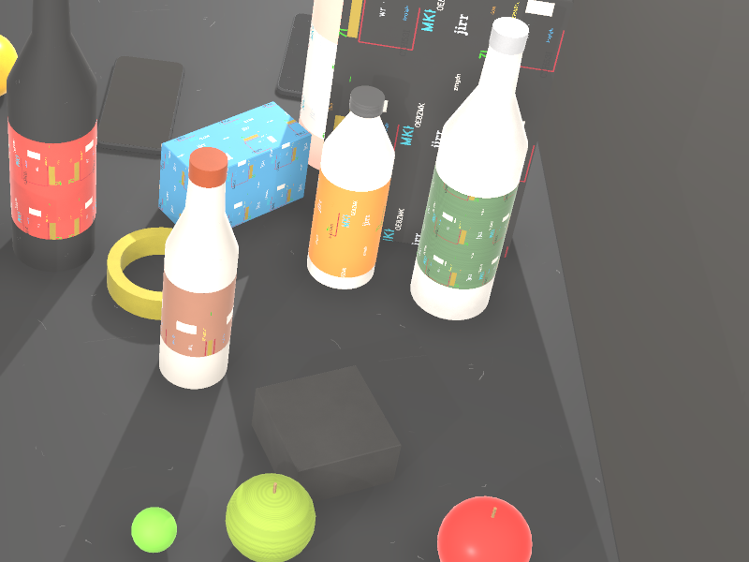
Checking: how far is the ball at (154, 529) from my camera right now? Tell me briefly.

Estimated at 3.8 feet.

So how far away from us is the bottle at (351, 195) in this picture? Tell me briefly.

It's 4.4 feet away.

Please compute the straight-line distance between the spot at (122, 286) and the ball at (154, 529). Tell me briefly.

Around 0.9 feet.

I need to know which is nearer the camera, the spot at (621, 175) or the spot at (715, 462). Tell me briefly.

The spot at (715, 462), I think.

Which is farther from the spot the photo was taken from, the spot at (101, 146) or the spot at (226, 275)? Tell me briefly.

The spot at (101, 146).

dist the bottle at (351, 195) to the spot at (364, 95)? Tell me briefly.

It's about 0.3 feet.

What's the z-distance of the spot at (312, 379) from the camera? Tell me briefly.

Estimated at 4.2 feet.

